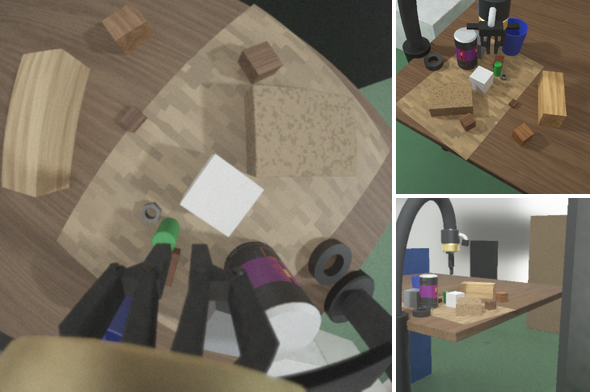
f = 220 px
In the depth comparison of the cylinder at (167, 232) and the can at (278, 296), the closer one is the can.
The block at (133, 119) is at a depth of 20.6cm.
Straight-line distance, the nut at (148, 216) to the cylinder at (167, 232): 5.0cm.
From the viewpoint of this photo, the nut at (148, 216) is 23.1cm away.
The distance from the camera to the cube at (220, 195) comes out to 17.8cm.
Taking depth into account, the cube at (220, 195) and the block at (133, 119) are 11.9cm apart.
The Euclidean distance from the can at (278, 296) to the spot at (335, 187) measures 16.7cm.
